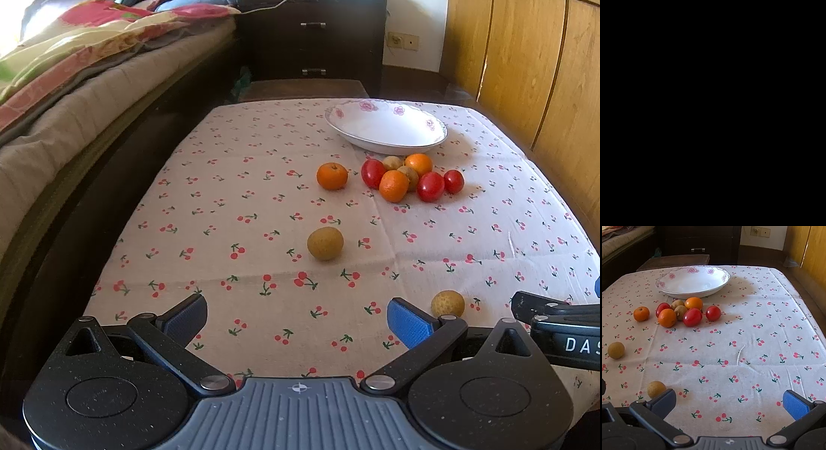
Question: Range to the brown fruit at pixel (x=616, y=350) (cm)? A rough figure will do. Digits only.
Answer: 24

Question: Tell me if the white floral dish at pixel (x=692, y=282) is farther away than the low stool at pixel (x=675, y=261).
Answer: No.

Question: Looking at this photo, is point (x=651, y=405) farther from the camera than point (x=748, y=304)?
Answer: No.

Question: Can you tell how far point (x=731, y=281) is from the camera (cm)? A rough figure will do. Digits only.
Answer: 45

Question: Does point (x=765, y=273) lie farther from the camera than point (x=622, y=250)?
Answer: No.

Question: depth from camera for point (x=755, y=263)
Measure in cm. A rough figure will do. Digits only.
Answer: 126

